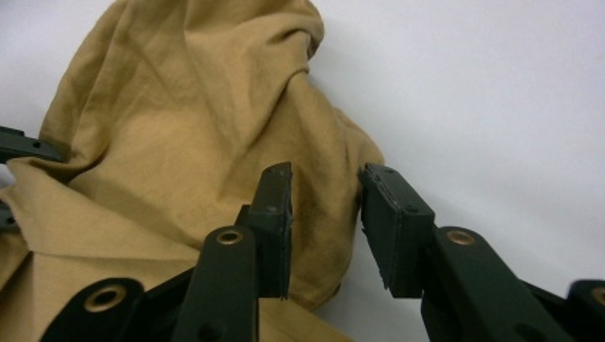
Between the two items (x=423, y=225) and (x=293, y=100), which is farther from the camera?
(x=293, y=100)

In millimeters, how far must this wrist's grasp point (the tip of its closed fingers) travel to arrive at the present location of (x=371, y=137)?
61

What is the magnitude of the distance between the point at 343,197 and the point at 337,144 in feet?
0.055

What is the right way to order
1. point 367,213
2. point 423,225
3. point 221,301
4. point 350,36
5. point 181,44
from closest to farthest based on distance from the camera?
point 221,301 → point 423,225 → point 367,213 → point 181,44 → point 350,36

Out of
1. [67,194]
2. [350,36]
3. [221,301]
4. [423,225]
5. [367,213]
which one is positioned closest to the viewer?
[221,301]

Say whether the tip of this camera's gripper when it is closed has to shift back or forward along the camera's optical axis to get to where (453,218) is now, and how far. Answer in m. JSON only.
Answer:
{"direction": "forward", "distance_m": 0.030}

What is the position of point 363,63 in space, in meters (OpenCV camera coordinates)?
(0.036, -0.062, 0.180)

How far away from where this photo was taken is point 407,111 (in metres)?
0.166

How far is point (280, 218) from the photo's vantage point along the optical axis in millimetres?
73

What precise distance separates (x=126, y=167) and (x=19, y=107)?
4.45 inches

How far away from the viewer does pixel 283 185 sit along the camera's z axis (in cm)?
8.8

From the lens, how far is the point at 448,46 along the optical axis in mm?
180

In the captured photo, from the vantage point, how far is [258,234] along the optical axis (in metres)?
0.072

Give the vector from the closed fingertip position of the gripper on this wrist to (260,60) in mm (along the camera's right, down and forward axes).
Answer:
(-25, -49, 6)

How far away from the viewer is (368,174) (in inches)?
3.73

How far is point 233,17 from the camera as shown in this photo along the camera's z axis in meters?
0.140

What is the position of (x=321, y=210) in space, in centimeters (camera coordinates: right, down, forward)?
(0.6, 1.3, 9.9)

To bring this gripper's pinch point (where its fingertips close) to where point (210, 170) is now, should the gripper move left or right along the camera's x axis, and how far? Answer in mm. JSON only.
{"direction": "left", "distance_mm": 49}

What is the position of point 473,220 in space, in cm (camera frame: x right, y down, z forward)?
(7.8, 2.3, 14.2)

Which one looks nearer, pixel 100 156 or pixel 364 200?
pixel 364 200

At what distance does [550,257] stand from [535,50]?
4.51 inches

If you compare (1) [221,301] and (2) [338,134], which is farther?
(2) [338,134]

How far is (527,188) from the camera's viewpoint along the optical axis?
145 millimetres

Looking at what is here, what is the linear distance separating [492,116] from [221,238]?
6.10 inches

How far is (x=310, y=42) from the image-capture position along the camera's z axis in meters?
0.124

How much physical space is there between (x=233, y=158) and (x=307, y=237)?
0.045m

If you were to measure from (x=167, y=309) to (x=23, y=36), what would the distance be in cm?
26.6
